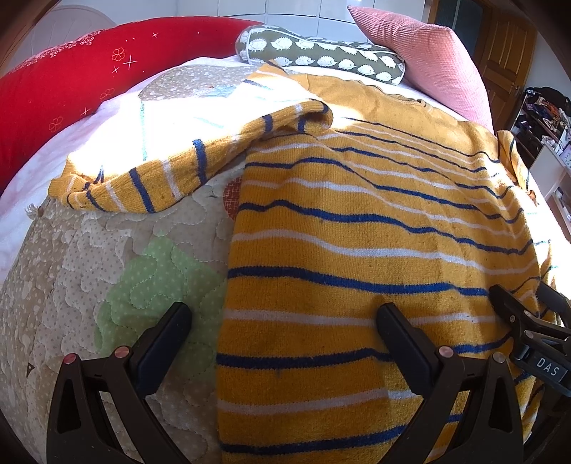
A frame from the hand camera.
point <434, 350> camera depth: 6cm.
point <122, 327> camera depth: 9cm.
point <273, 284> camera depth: 10cm.
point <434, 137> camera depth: 23cm.
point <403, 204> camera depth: 14cm.
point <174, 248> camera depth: 12cm.
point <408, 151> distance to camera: 19cm.
